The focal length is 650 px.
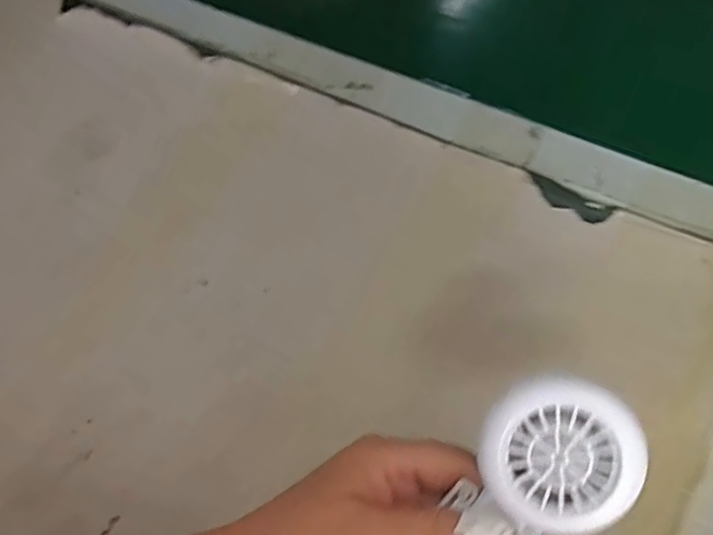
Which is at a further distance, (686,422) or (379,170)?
(379,170)

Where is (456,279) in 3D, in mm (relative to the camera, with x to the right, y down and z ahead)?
(63, 8, 405)

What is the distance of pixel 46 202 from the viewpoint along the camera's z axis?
447 mm

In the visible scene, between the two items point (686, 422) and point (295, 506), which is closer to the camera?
point (295, 506)

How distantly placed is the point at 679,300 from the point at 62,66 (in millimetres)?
454

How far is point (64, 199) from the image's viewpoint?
1.480 ft

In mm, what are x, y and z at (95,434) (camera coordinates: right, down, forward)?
(-148, 95, 362)

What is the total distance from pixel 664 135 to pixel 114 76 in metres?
0.41

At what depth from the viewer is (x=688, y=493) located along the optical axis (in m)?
0.32

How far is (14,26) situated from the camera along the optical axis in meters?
0.54

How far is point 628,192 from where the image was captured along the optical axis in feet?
1.38

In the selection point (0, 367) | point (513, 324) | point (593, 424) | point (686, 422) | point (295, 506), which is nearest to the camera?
point (593, 424)

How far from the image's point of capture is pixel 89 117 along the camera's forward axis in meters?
0.45

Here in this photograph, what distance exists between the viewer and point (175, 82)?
48.1 centimetres

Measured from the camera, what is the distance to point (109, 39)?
19.90 inches

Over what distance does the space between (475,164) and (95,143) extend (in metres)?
0.26

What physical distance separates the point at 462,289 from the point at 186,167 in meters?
0.20

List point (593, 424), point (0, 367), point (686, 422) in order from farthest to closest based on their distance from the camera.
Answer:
1. point (0, 367)
2. point (686, 422)
3. point (593, 424)

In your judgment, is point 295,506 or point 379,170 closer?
point 295,506

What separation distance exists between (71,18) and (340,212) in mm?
275

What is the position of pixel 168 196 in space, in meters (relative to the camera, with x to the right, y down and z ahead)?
(-0.128, -0.047, 0.453)

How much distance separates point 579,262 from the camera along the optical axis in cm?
40.1

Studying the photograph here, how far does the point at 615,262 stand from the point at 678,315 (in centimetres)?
4.9
